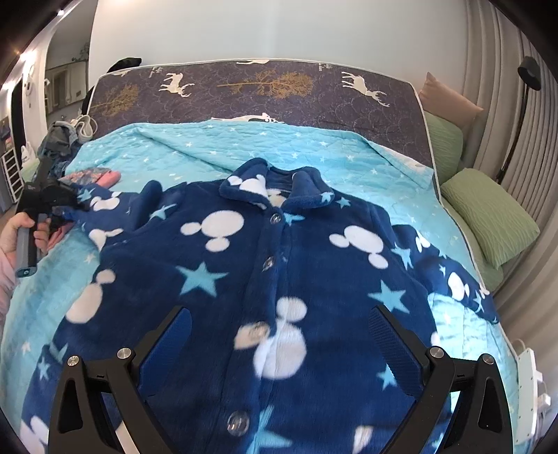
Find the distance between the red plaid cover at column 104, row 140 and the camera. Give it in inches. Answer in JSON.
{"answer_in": null}

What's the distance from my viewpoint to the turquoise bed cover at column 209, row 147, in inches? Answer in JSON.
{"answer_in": 25.3}

